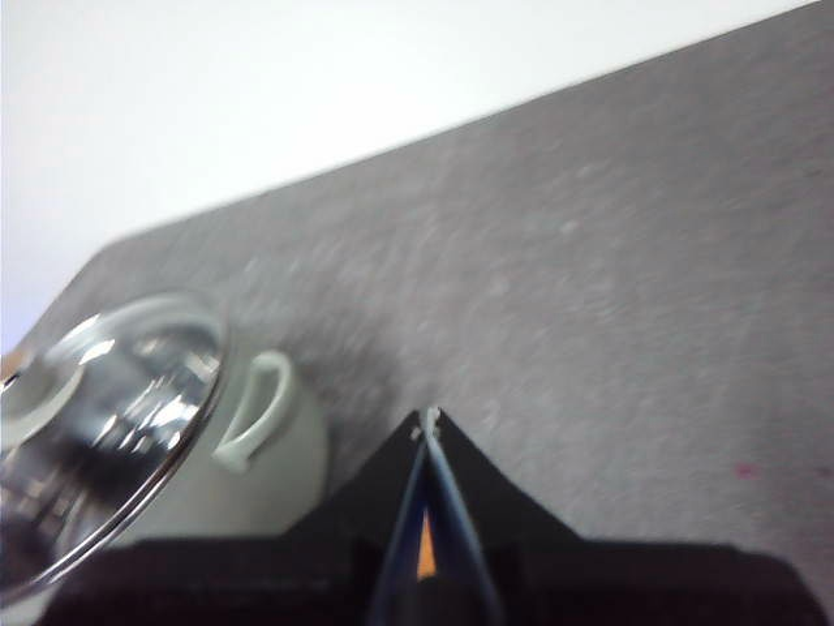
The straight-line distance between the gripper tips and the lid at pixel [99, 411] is 0.40m.
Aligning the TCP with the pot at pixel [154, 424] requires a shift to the left.
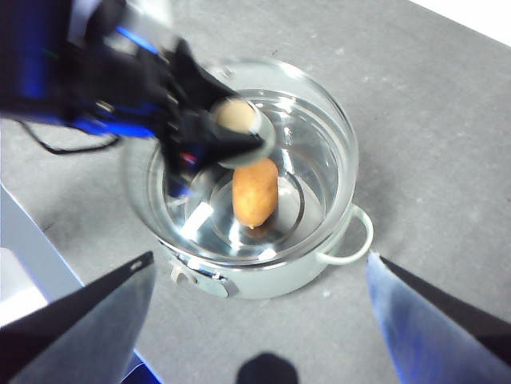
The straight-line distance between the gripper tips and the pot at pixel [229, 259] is 0.24m.
